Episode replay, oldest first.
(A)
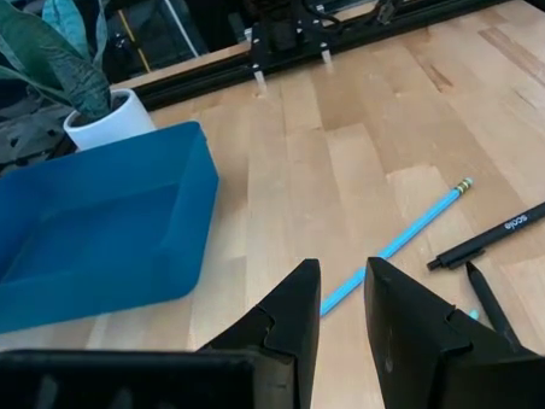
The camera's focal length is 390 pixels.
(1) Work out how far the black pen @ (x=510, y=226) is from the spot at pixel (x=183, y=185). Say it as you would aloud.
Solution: Twenty-six centimetres
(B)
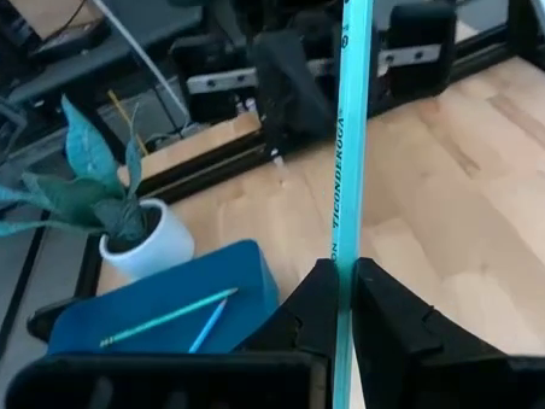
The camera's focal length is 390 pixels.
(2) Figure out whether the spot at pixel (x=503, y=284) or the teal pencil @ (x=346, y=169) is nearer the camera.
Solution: The teal pencil @ (x=346, y=169)
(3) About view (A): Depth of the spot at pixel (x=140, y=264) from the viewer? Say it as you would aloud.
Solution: Thirty-two centimetres
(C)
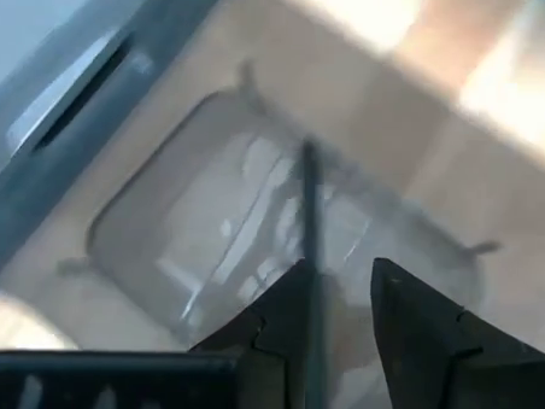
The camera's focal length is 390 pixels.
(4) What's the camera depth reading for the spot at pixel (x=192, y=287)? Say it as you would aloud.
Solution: Nineteen centimetres
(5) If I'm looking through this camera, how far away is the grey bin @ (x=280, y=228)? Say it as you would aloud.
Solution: Nineteen centimetres
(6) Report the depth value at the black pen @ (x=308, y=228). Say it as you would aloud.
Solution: Nineteen centimetres
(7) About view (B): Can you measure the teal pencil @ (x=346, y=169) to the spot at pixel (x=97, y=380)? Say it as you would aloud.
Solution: Eight centimetres
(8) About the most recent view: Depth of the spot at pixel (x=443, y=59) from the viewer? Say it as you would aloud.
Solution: Twenty-one centimetres
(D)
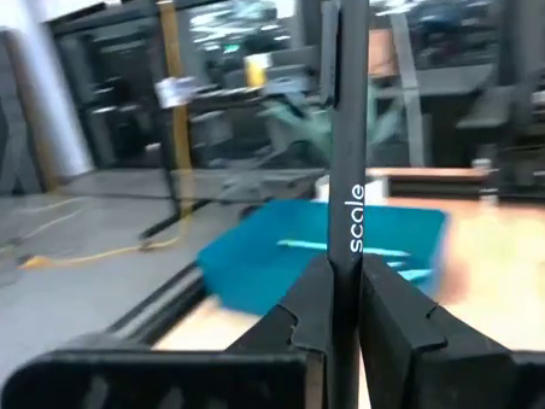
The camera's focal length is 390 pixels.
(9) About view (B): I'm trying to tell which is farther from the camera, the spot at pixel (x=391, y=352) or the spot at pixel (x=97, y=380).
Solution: The spot at pixel (x=391, y=352)
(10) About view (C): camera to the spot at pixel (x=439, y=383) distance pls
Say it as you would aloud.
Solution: Six centimetres
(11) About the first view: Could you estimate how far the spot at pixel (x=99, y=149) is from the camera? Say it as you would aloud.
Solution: Forty-six centimetres
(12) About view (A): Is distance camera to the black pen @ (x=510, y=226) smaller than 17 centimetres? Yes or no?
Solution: No
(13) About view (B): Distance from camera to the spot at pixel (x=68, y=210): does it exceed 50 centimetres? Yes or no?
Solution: No
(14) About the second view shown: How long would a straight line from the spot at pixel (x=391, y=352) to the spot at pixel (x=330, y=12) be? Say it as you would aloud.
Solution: Twenty-five centimetres
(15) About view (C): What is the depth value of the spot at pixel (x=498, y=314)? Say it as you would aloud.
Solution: Eighteen centimetres
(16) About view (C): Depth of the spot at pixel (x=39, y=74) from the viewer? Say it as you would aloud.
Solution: Fourteen centimetres
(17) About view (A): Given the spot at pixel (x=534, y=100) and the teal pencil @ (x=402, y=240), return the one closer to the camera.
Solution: The teal pencil @ (x=402, y=240)
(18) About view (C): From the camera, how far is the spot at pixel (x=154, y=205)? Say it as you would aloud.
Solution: Twenty centimetres
